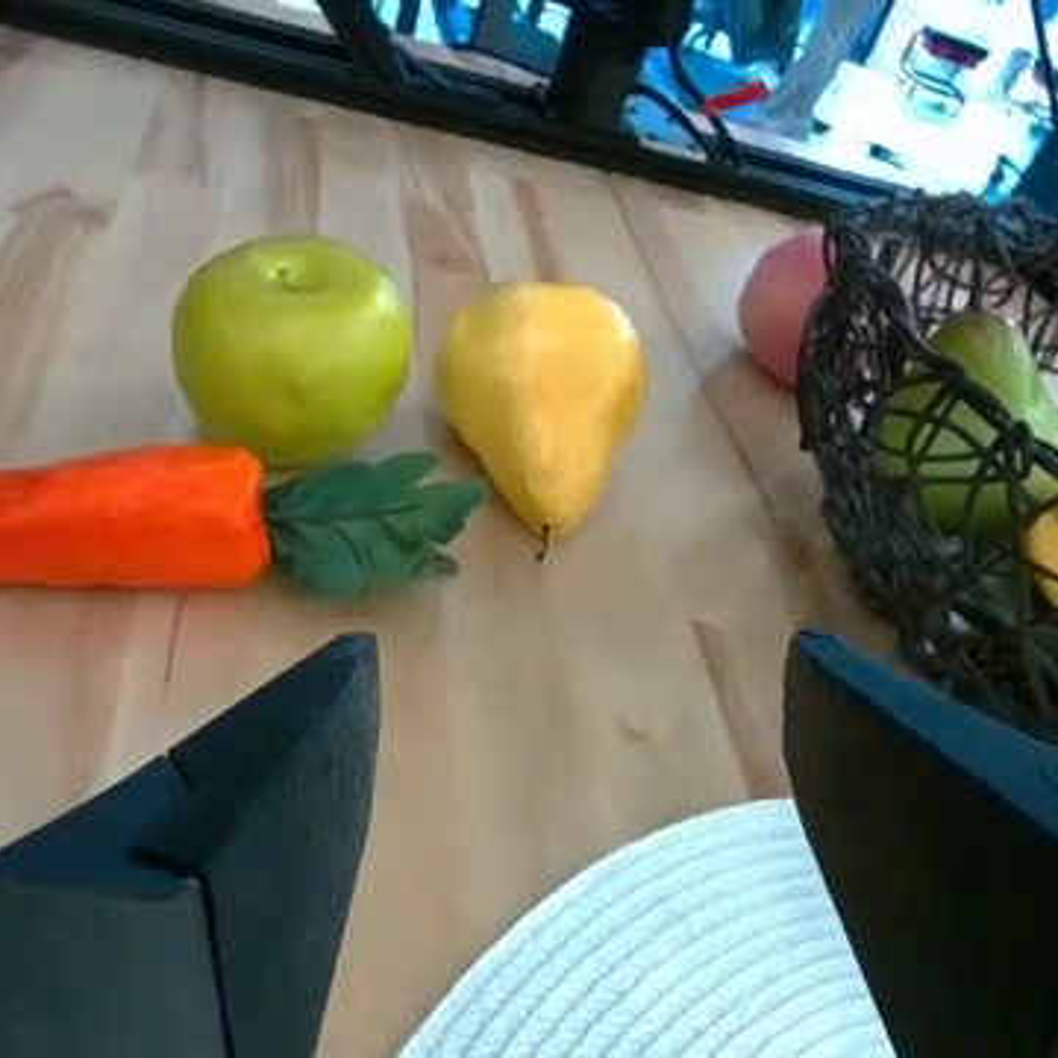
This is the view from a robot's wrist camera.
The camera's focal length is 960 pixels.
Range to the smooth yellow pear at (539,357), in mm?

329

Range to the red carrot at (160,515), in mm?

254

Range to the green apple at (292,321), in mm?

292

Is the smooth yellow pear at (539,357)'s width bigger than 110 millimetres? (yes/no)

No

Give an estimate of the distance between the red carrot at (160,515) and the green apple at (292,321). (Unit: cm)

7.6

